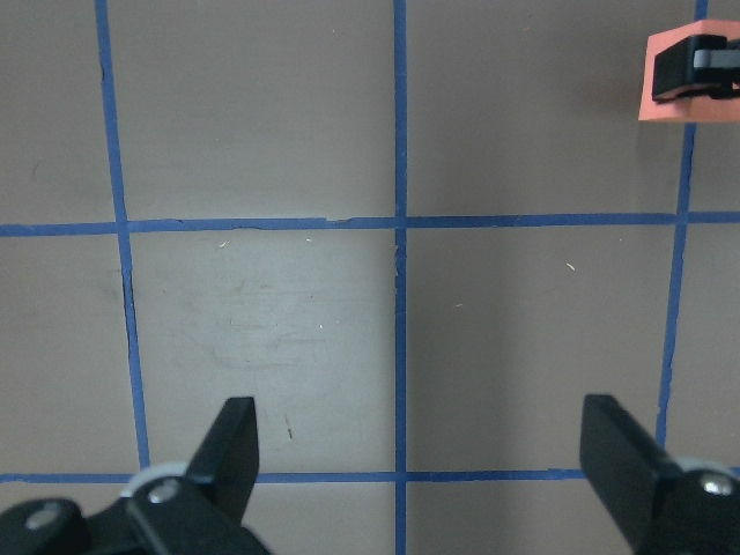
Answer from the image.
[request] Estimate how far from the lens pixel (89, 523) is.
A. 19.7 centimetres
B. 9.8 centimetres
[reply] B.
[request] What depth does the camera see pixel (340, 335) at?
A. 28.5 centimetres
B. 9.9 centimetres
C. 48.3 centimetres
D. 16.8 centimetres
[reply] C.
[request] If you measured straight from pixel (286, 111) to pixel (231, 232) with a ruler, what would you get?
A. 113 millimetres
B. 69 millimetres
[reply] A.
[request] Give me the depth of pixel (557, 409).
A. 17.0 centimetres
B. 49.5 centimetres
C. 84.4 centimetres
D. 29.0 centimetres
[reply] B.
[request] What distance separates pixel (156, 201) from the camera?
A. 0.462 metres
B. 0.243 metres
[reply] A.
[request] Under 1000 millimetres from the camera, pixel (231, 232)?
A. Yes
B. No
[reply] A.
